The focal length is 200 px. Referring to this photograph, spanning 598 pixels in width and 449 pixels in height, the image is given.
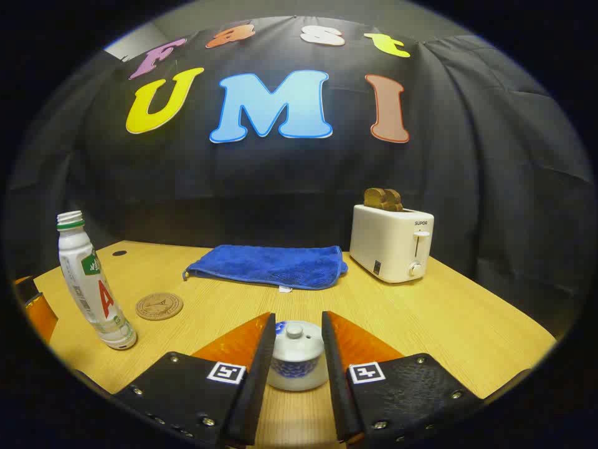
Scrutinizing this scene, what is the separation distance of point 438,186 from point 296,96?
0.54 m

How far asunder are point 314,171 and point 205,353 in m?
0.52

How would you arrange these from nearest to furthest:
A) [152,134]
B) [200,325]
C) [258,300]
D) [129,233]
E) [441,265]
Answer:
[200,325] < [258,300] < [441,265] < [152,134] < [129,233]

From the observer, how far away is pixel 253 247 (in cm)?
49.9

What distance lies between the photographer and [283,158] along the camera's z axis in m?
0.51

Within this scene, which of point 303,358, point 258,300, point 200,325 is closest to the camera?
point 303,358

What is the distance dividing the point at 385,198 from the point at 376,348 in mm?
379

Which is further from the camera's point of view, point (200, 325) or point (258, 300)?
point (258, 300)

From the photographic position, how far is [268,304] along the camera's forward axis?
29.6cm

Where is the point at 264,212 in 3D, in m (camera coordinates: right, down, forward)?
(-0.096, -0.039, 0.542)

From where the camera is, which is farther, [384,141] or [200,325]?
[384,141]

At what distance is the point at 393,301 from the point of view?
11.04 inches

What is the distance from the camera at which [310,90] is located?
0.47 meters

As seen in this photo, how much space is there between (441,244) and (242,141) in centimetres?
69.5

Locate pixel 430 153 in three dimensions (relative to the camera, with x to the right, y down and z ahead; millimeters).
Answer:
(439, -271, 509)

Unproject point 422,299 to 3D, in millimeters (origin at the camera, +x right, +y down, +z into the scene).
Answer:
(215, 145, 269)

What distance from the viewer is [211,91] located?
45.2cm

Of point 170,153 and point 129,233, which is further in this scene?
point 129,233

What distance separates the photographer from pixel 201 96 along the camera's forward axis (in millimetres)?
453

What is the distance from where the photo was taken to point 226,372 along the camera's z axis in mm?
57

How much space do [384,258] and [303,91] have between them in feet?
1.85

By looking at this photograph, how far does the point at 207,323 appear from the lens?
228 millimetres

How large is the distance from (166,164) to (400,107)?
0.79m
